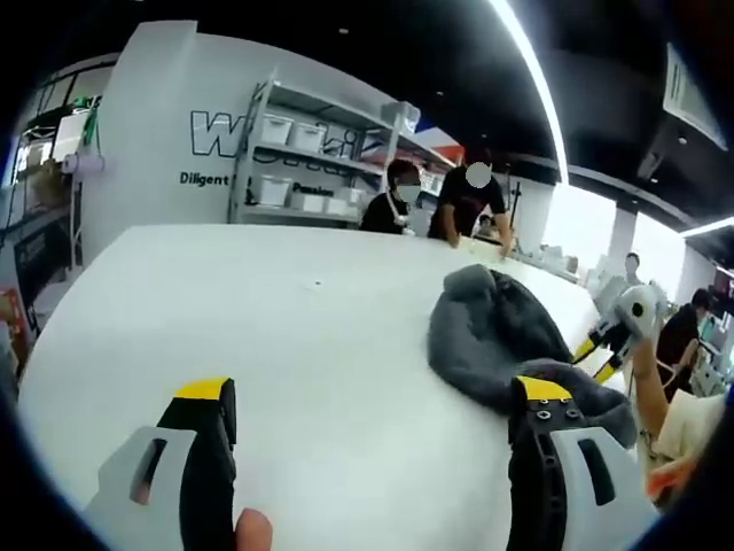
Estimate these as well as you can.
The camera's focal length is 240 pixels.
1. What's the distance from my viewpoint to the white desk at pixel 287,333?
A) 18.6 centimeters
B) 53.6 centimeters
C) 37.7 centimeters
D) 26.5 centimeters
D
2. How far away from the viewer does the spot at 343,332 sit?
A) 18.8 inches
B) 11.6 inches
B
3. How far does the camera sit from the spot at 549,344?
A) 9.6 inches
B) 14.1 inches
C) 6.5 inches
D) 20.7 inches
A
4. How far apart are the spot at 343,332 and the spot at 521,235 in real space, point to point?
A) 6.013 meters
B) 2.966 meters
A
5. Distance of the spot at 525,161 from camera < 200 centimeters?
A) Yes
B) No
B
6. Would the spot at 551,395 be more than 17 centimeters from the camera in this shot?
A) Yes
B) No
B
